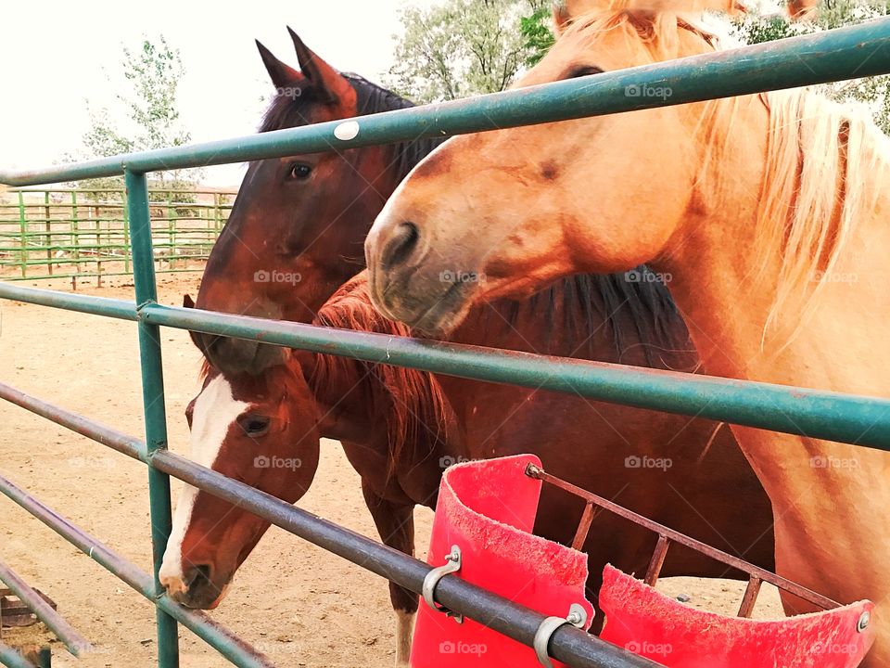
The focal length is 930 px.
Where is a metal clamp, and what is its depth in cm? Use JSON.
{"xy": [438, 576], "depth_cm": 104.9}
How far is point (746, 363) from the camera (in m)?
1.259
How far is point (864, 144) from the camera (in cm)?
123.5
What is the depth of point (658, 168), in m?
1.215
